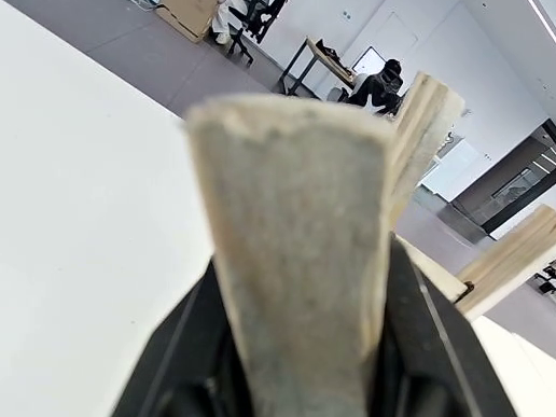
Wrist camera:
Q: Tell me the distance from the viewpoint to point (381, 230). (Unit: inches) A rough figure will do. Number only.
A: 2
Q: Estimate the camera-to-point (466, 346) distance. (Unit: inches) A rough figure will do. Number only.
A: 2
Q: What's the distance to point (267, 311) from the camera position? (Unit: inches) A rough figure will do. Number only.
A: 2
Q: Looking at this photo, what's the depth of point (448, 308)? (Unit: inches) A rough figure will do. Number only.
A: 2
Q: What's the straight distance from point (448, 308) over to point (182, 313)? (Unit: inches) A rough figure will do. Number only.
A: 2
